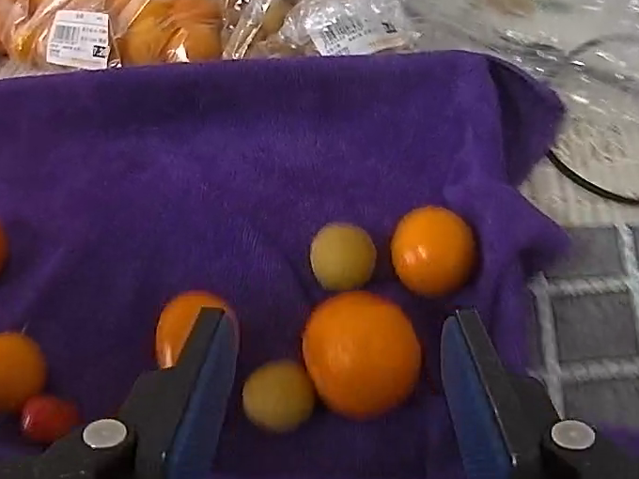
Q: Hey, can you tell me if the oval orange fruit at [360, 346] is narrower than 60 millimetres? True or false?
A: True
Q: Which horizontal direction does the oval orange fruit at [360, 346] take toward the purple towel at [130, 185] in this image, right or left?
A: left
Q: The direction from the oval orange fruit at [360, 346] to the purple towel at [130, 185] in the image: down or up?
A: up
